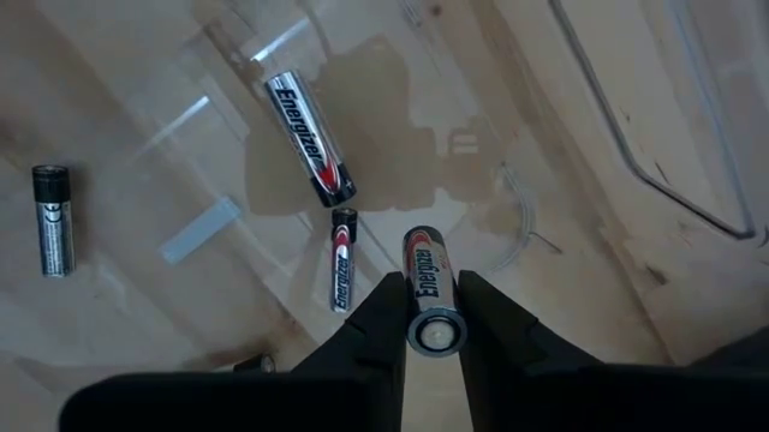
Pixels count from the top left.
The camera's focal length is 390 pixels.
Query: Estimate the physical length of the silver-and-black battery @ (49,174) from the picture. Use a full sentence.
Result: The longest measurement of the silver-and-black battery @ (49,174) is around 4.3 centimeters.
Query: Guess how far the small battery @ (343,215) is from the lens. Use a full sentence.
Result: The range from the camera to the small battery @ (343,215) is 15.4 centimeters.
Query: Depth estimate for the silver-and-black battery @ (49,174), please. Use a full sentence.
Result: From the viewpoint of this photo, the silver-and-black battery @ (49,174) is 14.1 centimeters away.
